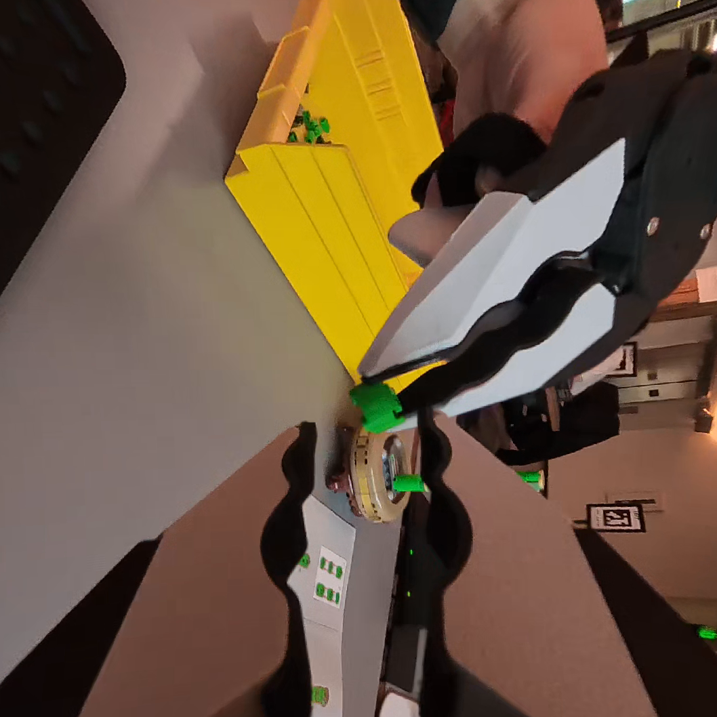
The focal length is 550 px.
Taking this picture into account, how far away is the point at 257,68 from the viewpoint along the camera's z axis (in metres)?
0.490

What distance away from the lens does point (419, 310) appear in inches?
6.22

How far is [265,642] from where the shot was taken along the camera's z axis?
2.71 inches

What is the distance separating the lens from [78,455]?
0.881 feet

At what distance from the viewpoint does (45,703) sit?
2.39 inches

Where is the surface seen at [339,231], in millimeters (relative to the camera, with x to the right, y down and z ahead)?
(-13, -83, 421)

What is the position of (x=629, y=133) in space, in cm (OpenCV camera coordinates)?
(8.0, -6.2, 17.7)

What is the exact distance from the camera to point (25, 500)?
23.9 cm

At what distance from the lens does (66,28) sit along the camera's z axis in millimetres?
292

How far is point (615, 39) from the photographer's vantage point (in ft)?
9.561

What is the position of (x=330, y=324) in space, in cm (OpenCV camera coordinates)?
(-2.5, -2.2, 50.8)

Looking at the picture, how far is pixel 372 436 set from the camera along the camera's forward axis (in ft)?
1.573
